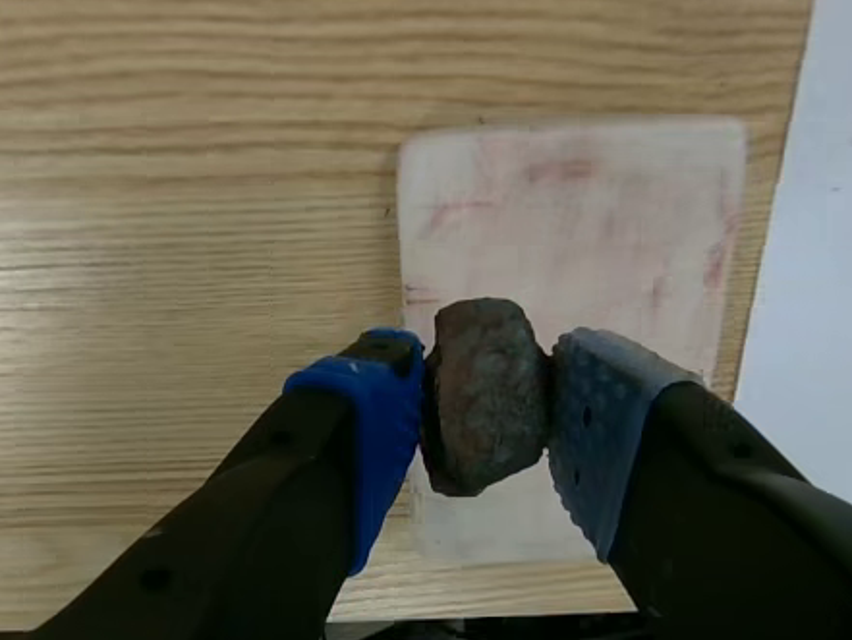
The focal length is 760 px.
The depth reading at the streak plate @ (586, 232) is 5.5 in.
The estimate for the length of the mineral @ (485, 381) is 1.3 in.
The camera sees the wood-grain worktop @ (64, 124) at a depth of 5.5 in.
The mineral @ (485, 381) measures 0.8 in across.
